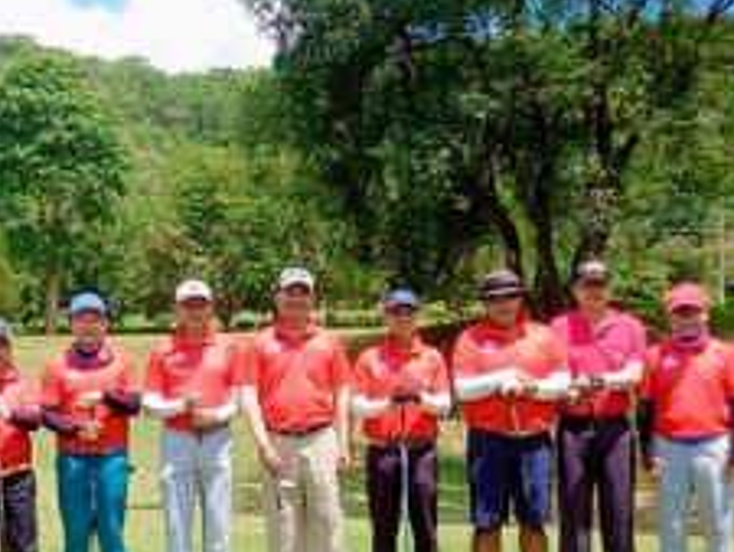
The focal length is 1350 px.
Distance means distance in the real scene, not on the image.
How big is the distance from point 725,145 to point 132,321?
59952 millimetres

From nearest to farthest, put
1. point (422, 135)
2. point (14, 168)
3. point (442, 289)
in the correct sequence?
point (422, 135) < point (442, 289) < point (14, 168)

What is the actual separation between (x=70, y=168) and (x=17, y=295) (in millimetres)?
7175

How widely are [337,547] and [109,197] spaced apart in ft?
187

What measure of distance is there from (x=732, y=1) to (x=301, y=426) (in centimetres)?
1625

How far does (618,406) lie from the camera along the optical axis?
28.9ft

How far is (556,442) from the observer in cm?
904

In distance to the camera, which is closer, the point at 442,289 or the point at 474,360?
the point at 474,360

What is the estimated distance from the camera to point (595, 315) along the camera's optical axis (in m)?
8.87

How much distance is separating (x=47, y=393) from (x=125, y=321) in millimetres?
70057

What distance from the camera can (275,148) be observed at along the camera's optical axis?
85.2 feet

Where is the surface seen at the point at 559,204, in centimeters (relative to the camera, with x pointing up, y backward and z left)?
(122, -2305, -324)

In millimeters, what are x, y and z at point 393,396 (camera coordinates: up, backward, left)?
(-752, -8471, -158)

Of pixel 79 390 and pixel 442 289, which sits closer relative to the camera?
pixel 79 390

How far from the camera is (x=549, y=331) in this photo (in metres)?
8.72

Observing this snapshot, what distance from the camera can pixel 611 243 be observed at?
2510cm

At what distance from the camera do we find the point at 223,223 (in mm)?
69963

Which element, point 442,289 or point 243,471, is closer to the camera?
point 243,471

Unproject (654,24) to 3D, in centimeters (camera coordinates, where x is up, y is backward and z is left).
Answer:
(413, -2236, -470)

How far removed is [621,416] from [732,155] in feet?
49.3

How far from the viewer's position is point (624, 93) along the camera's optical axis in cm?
2103

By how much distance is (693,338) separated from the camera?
29.2ft

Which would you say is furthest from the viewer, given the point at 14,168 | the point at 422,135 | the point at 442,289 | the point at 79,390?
the point at 14,168
